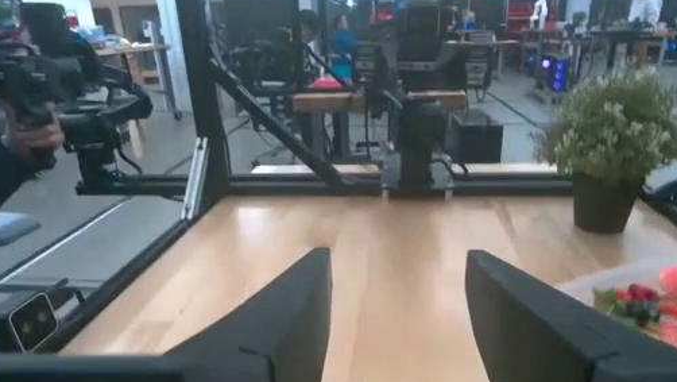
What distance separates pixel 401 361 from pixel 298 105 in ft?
6.12

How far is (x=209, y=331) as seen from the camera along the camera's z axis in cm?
6.5

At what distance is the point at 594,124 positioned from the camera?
1.689ft

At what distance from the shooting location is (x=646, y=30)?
4.07m

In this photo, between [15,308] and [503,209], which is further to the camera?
[503,209]

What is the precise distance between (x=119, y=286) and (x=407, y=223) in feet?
1.31

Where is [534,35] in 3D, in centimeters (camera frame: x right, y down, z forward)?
(196.4, -154.9, 430.7)

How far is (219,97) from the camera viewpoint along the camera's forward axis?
77.4 centimetres

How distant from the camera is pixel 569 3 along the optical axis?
13.639 ft

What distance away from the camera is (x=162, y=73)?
4626 millimetres

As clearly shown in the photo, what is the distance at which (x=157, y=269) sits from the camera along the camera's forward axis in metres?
0.57

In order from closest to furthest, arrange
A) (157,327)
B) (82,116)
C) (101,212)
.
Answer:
1. (157,327)
2. (82,116)
3. (101,212)

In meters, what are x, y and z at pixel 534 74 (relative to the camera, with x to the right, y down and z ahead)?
(2.022, -1.192, 4.423)

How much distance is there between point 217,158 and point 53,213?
135.23 inches

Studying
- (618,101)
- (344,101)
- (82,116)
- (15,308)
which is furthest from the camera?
(344,101)

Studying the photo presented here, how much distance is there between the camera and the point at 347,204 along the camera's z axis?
2.448ft

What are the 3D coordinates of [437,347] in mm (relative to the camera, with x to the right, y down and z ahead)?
(91, 144, 390)

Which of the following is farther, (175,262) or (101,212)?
(101,212)

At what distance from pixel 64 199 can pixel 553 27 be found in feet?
15.87

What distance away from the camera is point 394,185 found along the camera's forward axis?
29.84 inches

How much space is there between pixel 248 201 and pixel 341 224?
20.8cm

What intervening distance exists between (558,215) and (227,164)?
57.9 centimetres

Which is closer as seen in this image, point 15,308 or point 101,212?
point 15,308
